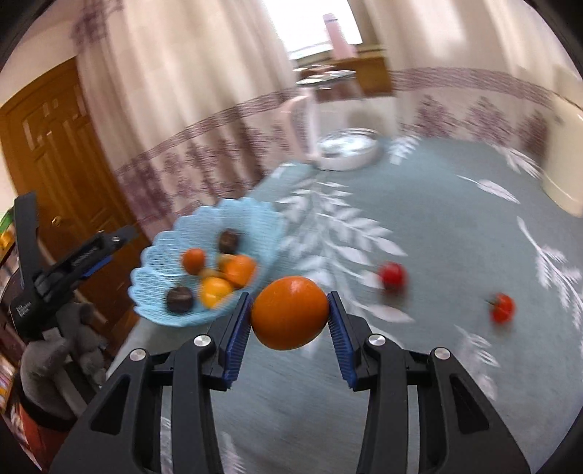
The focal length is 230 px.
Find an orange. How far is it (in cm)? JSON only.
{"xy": [290, 310], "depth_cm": 9.8}
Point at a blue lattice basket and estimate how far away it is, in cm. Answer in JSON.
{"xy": [262, 228], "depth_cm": 30.2}
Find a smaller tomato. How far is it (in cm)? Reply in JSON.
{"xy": [393, 274], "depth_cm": 19.1}
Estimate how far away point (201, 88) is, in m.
0.60
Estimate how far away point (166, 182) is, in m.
1.09
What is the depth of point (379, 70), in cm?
42.1
